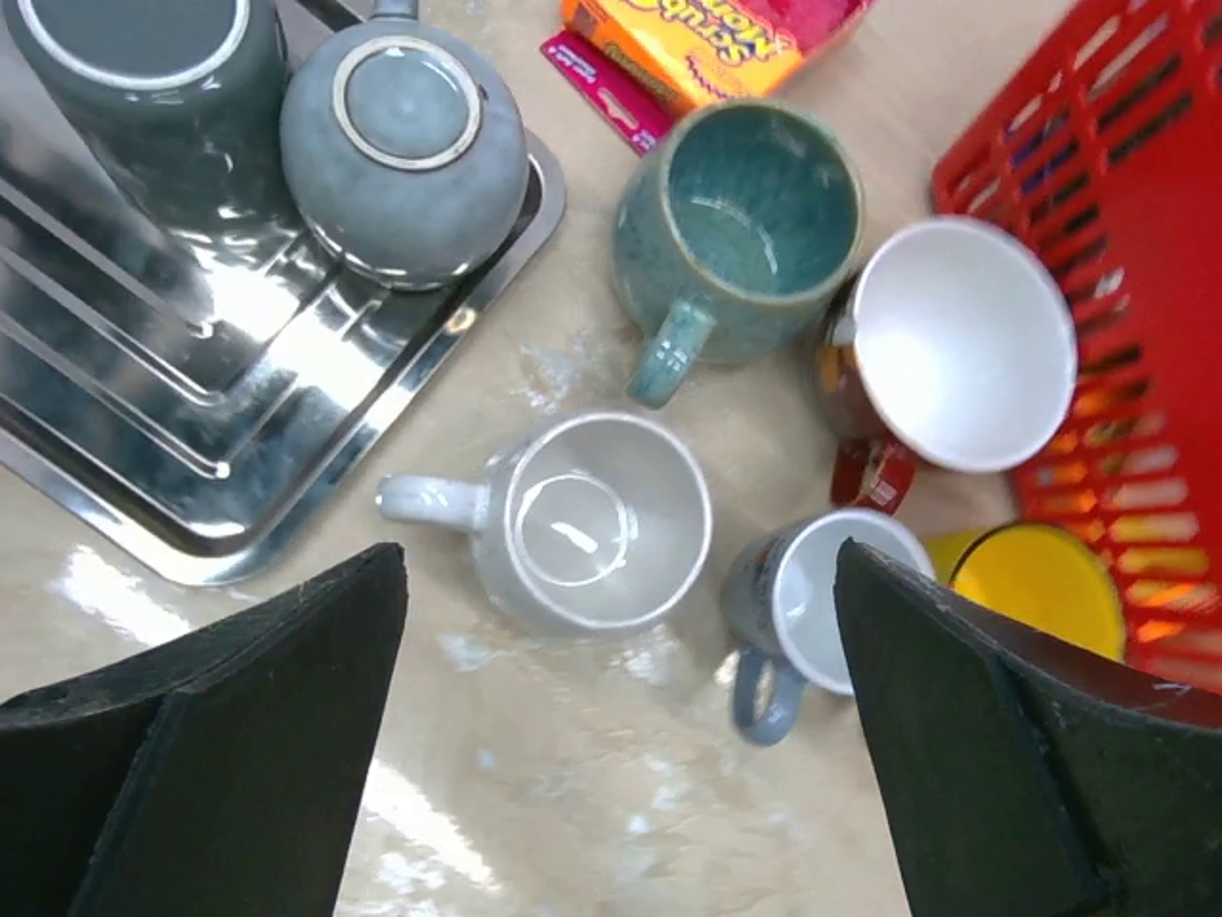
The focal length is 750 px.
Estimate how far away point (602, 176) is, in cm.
38.3
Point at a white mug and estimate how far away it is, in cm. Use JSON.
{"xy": [778, 602], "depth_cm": 28.0}
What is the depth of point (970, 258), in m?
0.339
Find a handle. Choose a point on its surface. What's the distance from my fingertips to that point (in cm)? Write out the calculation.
Where the fingertips would meet: at (619, 560), depth ≈ 14.9 cm
Handle: at (676, 344), depth ≈ 30.3 cm
Forward = object depth − fingertip depth = 30.3 − 14.9 = 15.4 cm
Right of the fingertips ≈ 2.2 cm
Down from the fingertips ≈ -6.8 cm
Distance = √(forward² + right² + down²) = √(15.4² + 2.2² + (-6.8)²) = 17.0 cm
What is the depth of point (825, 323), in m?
0.339
